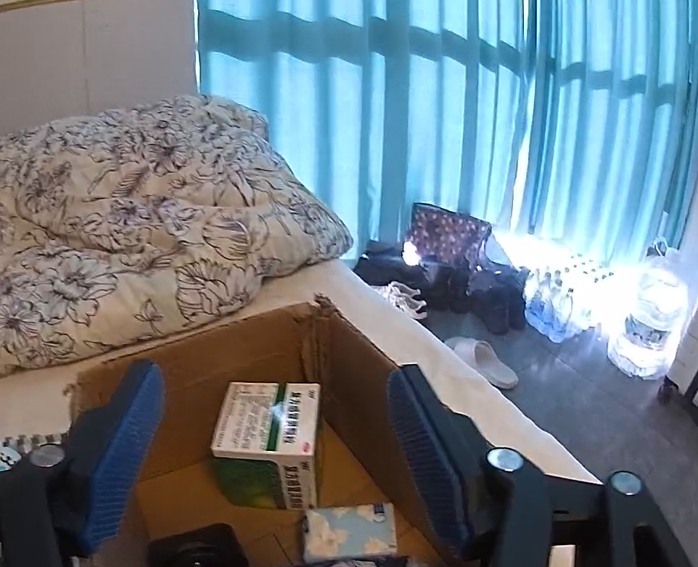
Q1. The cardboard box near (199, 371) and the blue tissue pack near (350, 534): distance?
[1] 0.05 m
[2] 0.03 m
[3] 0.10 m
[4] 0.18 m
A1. 4

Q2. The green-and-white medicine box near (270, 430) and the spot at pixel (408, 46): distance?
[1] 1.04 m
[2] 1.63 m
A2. 2

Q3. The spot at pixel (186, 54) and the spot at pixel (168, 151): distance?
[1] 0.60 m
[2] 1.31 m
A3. 1

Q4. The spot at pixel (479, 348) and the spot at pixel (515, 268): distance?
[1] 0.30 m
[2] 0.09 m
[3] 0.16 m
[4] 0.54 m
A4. 4

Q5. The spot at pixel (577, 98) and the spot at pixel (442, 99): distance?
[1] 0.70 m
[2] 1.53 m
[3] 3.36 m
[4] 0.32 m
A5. 1

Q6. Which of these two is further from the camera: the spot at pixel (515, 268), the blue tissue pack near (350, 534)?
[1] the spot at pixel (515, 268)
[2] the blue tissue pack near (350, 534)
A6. 1

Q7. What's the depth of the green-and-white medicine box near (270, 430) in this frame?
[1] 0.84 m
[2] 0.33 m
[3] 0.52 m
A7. 2

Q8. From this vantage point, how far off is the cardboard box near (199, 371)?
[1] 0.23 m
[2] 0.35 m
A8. 2

